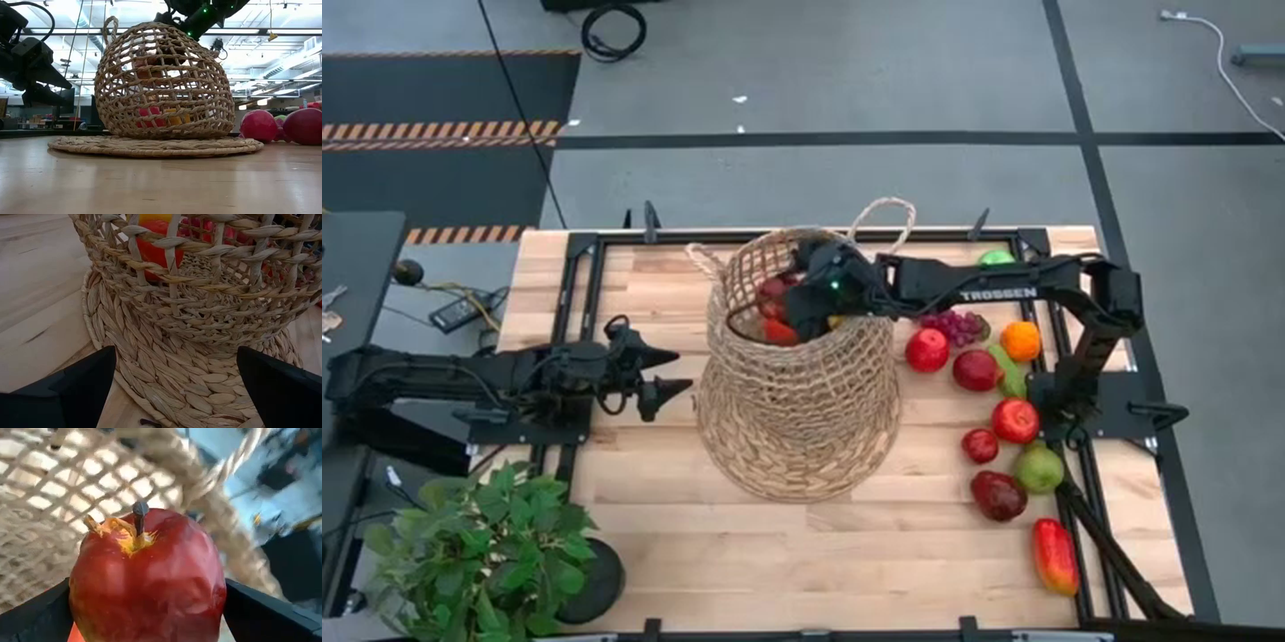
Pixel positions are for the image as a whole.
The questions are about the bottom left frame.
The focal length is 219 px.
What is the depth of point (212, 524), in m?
0.18
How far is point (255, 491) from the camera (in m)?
2.75
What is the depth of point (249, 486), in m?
2.71
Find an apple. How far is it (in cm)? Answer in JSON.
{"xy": [147, 587], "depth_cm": 7.5}
